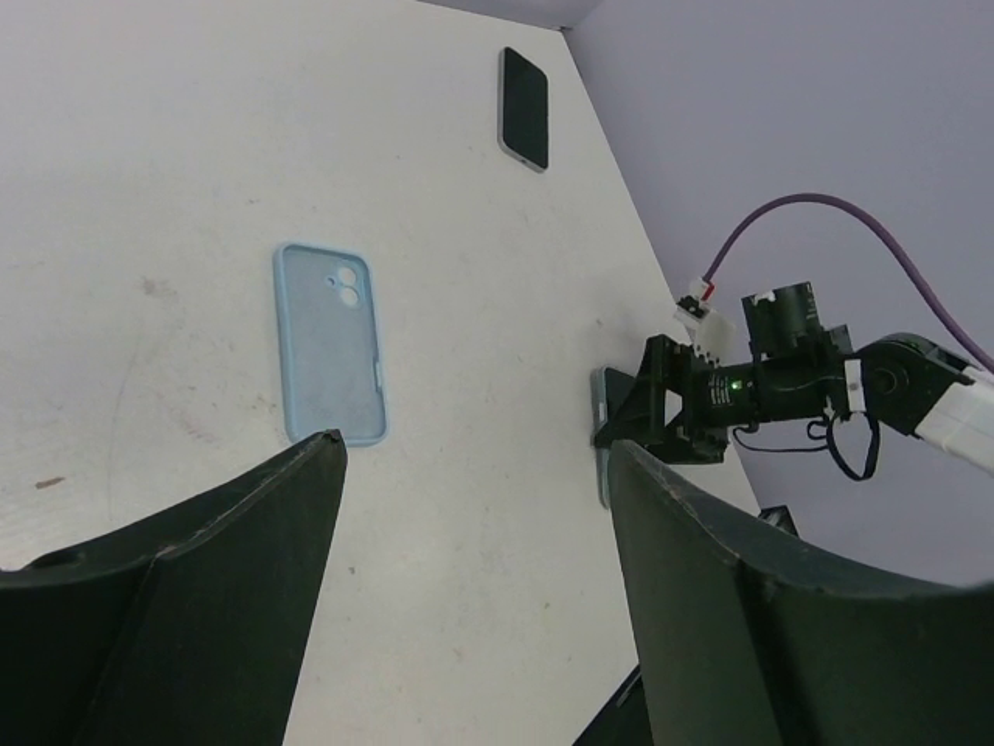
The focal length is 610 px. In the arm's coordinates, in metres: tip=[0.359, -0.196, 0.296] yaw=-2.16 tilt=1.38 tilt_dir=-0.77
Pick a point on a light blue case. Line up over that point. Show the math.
Light blue case: at (326, 310)
Going straight down, the gripper lands at: (162, 561)
Error right in the picture ≈ 0.072 m
Error up in the picture ≈ 0.189 m
Picture right, in the arm's axes = (cos(yaw), sin(yaw)) = (cos(-2.16), sin(-2.16)) = (-0.556, -0.831)
Picture up, in the arm's axes = (-sin(yaw), cos(yaw)) = (0.831, -0.556)
Move = error right × picture right + error up × picture up = 0.072 × (-0.556, -0.831) + 0.189 × (0.831, -0.556) = (0.117, -0.165) m
Target = tip + move = (0.359, -0.196) + (0.117, -0.165) = (0.476, -0.361) m
Length of the move = √(0.117² + (-0.165)²) = 0.202 m
Lined up before the move (within 0.02 m)? 0.202 ≥ 0.02, so no
